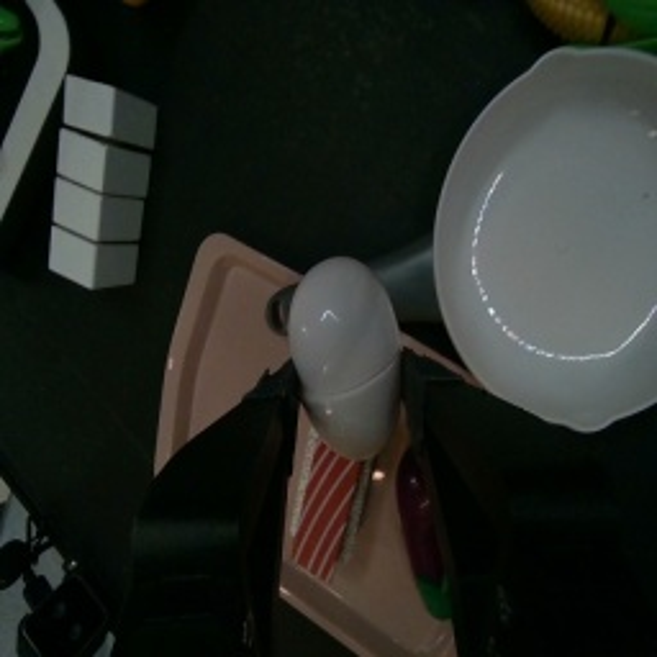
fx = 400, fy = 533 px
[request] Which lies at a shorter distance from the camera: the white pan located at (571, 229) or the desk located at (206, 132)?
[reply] the white pan
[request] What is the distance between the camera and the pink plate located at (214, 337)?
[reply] 24.7 centimetres
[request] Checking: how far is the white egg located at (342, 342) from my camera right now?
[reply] 11.8 centimetres
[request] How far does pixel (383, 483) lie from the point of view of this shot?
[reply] 22.2 centimetres
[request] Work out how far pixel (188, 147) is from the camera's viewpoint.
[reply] 23.9 centimetres
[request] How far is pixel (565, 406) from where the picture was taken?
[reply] 17.6 centimetres
